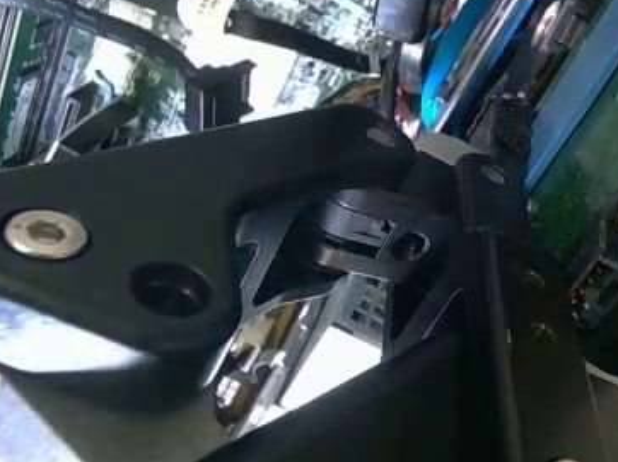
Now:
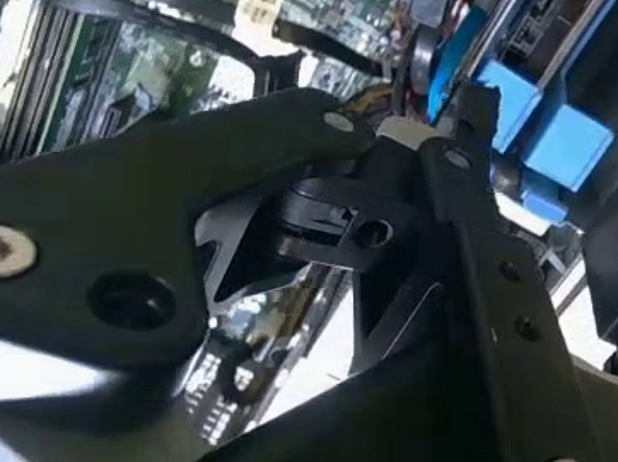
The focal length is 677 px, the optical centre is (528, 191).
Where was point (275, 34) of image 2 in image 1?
[229, 30]
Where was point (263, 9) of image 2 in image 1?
out of view
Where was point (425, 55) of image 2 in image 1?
[415, 51]
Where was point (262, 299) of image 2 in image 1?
hidden
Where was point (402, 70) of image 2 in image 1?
[390, 64]
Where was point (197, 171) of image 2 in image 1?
on the gripper
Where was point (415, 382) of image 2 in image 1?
on the gripper
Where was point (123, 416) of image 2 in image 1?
on the gripper
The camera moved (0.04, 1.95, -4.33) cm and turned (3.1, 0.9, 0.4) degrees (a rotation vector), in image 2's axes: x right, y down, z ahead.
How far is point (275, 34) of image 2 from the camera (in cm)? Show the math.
Match in image 1: (229, 30)
Lens distortion: small
Corrected for the turn = (229, 30) rotated by (-3.1, -0.9, -0.4) degrees = (219, 69)
Disparity in x = 219 - 275 = -56 px
Pixels from centre = 219 - 528 = -309 px
Depth = (focal length * move right - pixels from centre * move ahead) / disparity = (677 * 0.04 - (-309) * (-4.33)) / (-56) = (27.08 - 1337.97) / (-56) = -1310.89 / (-56) = 23.4 cm
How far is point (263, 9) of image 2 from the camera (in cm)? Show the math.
Match in image 1: out of view, so can't triangulate
Estimated depth: about 23.1 cm
